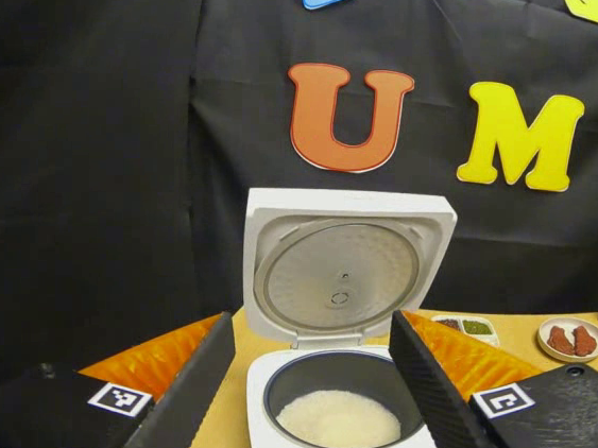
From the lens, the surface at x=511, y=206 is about 73.3 centimetres away.
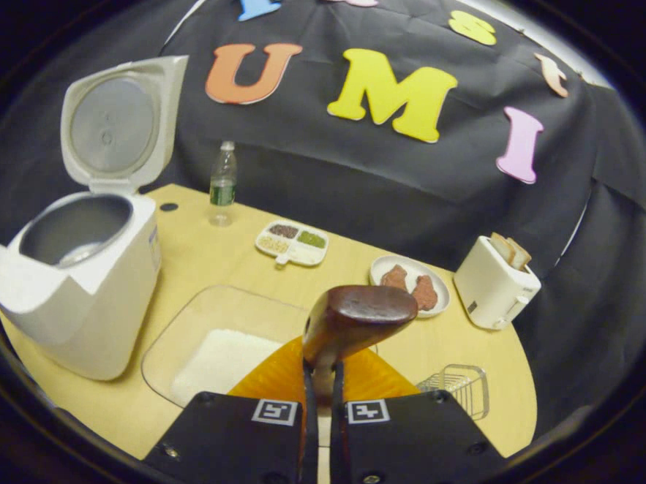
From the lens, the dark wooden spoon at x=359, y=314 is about 6.6 centimetres away.
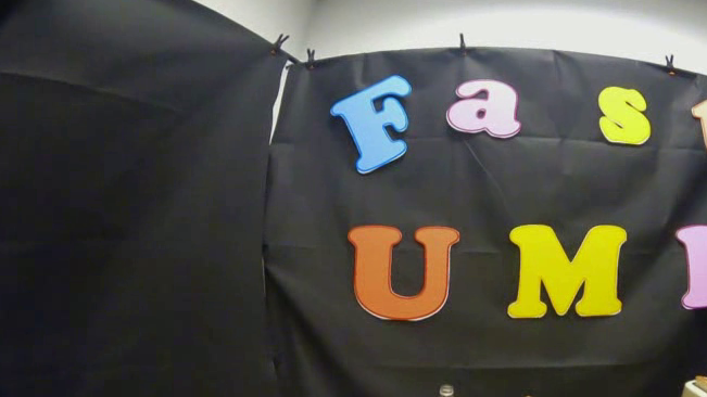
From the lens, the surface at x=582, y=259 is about 73.9 centimetres away.
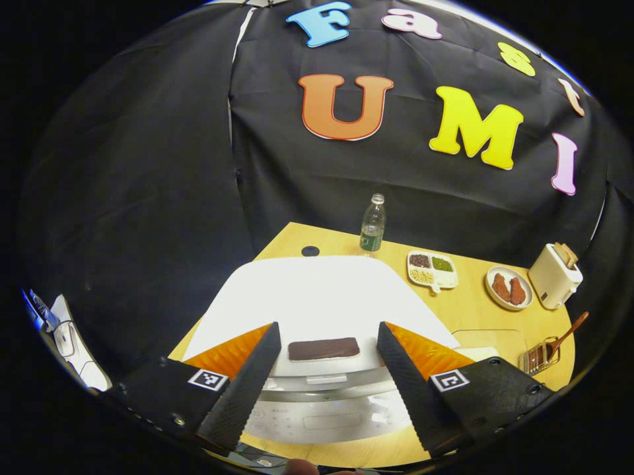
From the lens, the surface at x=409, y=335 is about 11.9 centimetres away.
